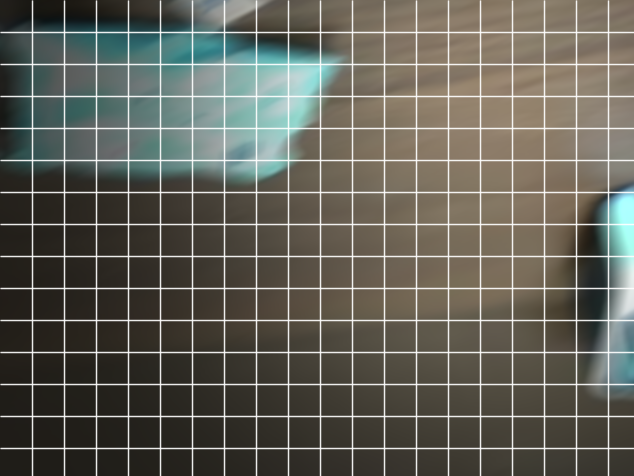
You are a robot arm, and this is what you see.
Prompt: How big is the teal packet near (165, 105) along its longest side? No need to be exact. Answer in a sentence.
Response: It's 12 cm long.

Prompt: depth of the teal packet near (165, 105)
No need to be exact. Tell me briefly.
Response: Roughly 35 cm from the viewpoint.

